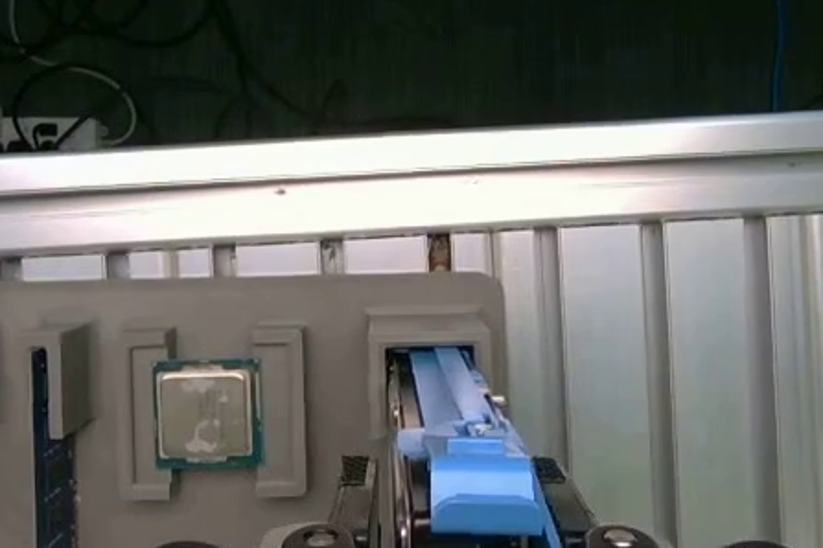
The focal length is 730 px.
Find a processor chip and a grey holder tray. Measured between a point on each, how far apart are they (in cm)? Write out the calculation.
Processor chip: at (207, 411), depth ≈ 25.1 cm
Grey holder tray: at (65, 309), depth ≈ 26.2 cm
Difference across the image ≈ 6.4 cm
Depth difference = 26.2 - 25.1 = 1.1 cm
Distance = sqrt(difference across the image^2 + depth difference^2) = sqrt(6.4^2 + 1.1^2) = 6.5 cm
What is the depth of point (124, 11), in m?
1.096
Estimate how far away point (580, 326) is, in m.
0.274
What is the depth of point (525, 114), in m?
1.102
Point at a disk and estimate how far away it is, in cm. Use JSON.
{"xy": [450, 399], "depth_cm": 17.3}
